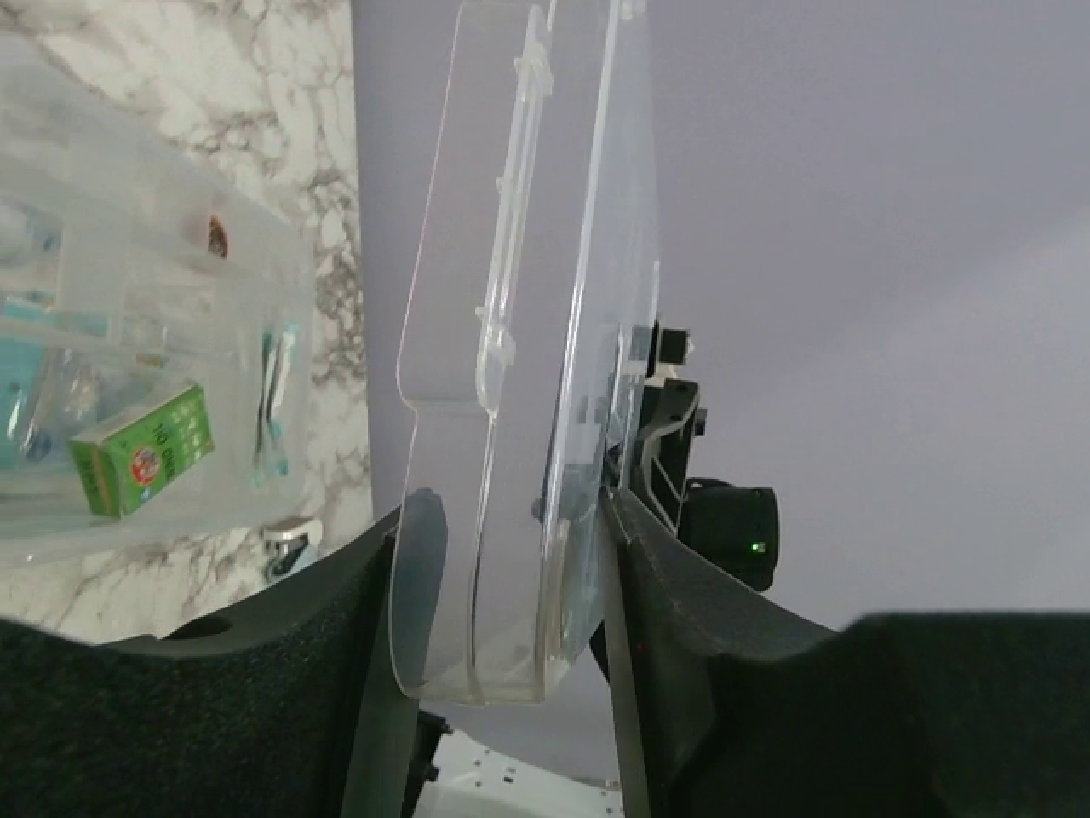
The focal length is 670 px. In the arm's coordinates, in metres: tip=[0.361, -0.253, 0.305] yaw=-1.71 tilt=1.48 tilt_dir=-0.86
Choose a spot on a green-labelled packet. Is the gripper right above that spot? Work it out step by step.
Green-labelled packet: at (130, 455)
Going straight down, the gripper lands: left of the image
Error right in the image ~ 0.084 m
Error up in the image ~ 0.002 m
Image right, in the arm's axes = (cos(yaw), sin(yaw)) = (cos(-1.71), sin(-1.71)) = (-0.139, -0.990)
Image up, in the arm's axes = (-sin(yaw), cos(yaw)) = (0.990, -0.139)
Move = error right * image right + error up * image up = 0.084 * (-0.139, -0.990) + 0.002 * (0.990, -0.139) = (-0.010, -0.083) m
Goal = tip + move = (0.361, -0.253) + (-0.010, -0.083) = (0.351, -0.336) m
Distance to move = sqrt((-0.010)**2 + (-0.083)**2) = 0.084 m
Lined up (within 0.02 m)? 0.084 >= 0.02, so no
